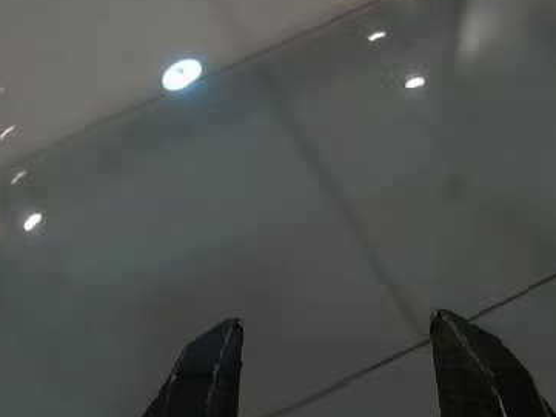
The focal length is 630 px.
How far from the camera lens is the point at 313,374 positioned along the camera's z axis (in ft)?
2.63

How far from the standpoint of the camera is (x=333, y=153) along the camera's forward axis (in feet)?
3.02

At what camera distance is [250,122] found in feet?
3.16

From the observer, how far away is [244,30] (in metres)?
1.06

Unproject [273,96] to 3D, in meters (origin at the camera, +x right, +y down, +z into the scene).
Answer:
(-0.007, -0.168, 0.981)

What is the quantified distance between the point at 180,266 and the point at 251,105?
0.28 m

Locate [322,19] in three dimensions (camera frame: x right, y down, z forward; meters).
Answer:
(0.072, -0.304, 1.053)

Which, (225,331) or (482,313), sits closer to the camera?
(225,331)

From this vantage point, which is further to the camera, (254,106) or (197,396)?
(254,106)

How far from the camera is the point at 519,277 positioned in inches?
32.65

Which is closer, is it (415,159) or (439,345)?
(439,345)

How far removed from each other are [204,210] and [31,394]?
1.118 feet

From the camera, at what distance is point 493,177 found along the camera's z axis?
0.88 meters

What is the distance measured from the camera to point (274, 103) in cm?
97.4

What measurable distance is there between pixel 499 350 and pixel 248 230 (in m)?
0.80

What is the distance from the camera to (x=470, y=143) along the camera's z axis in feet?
2.95

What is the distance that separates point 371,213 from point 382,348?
18.7 centimetres

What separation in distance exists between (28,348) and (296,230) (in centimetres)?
40.3

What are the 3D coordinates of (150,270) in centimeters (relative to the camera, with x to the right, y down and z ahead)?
(-17.8, 8.7, 88.3)

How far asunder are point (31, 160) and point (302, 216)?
439 millimetres

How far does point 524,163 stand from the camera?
0.88 meters
